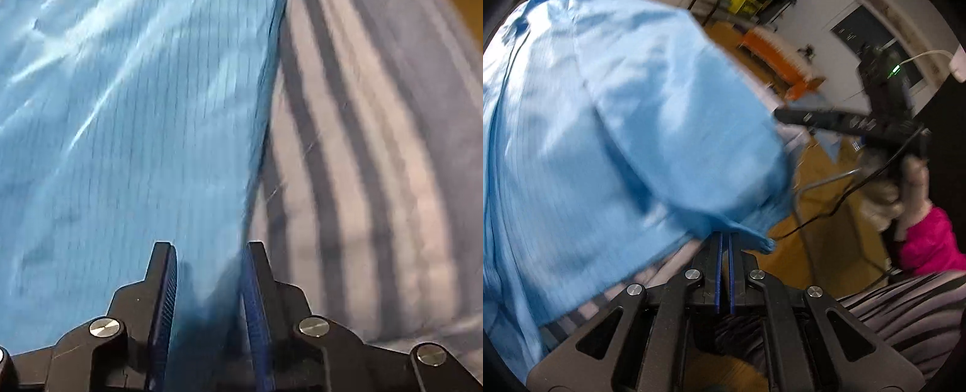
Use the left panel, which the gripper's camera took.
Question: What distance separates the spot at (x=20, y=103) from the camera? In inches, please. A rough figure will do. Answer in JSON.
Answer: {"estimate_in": 9}

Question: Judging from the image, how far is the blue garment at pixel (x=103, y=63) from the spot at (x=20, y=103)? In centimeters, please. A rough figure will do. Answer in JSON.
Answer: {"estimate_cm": 7}

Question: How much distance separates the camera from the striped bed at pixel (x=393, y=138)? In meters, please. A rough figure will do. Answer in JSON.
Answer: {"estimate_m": 0.16}

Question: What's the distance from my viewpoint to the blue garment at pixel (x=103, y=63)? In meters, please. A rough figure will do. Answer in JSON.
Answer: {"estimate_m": 0.22}

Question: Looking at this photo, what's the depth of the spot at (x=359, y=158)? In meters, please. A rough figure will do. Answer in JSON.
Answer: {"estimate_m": 0.16}

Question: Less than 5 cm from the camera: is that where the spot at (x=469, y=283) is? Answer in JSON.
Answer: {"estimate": false}

